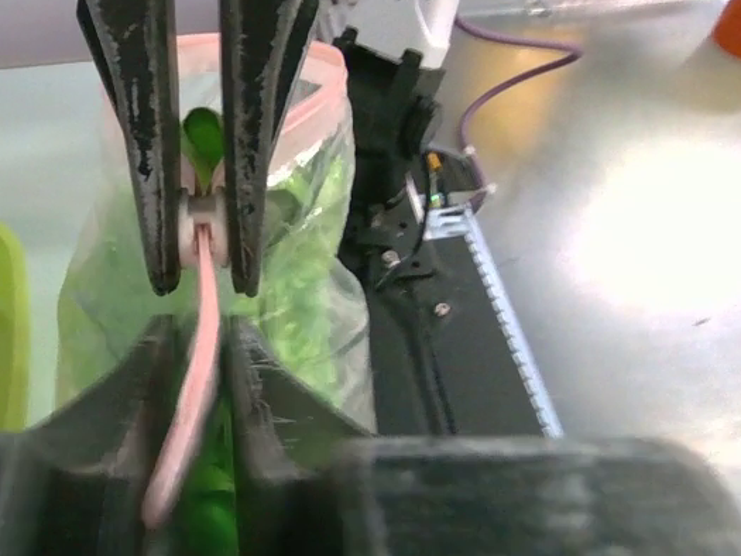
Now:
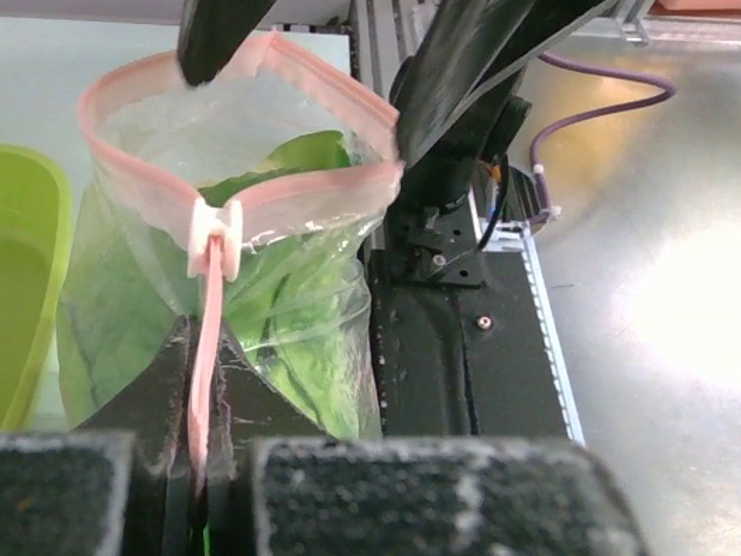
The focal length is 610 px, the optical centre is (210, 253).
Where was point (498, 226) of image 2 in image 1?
[440, 212]
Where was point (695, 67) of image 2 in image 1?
[596, 30]
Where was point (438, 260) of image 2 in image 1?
[388, 256]
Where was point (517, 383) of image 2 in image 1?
[481, 362]
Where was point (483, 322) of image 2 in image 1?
[440, 309]
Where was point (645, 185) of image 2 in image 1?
[569, 150]
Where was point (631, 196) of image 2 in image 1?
[558, 163]
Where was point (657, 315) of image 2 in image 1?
[598, 274]
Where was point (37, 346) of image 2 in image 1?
[14, 413]
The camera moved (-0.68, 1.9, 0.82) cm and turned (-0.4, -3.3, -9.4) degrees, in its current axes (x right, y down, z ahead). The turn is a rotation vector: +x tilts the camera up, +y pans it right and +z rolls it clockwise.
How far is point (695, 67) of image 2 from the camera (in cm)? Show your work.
Same point in image 1: (596, 30)
Lens distortion: small
With the camera's turn undone = (596, 30) rotated by (0.4, 3.3, 9.4) degrees = (682, 88)
Parallax in y = 88 − 67 = 21 px
Pixels from centre = 88 − 253 = -165 px
Depth = (focal length × move down − pixels from centre × move ahead) ÷ parallax = (610 × 1.9 − (-165) × 0.82) ÷ 21 = (1159 − (-135.3)) ÷ 21 = 1294.3 ÷ 21 = 61.6 cm
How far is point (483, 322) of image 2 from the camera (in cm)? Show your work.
Same point in image 1: (440, 309)
Lens distortion: small
With the camera's turn undone = (440, 309) rotated by (0.4, 3.3, 9.4) degrees = (468, 347)
Parallax in y = 347 − 322 = 25 px
Pixels from centre = 347 − 253 = 94 px
Depth = (focal length × move down − pixels from centre × move ahead) ÷ parallax = (610 × 1.9 − 94 × 0.82) ÷ 25 = (1159 − 77.08) ÷ 25 = 1081.92 ÷ 25 = 43.3 cm
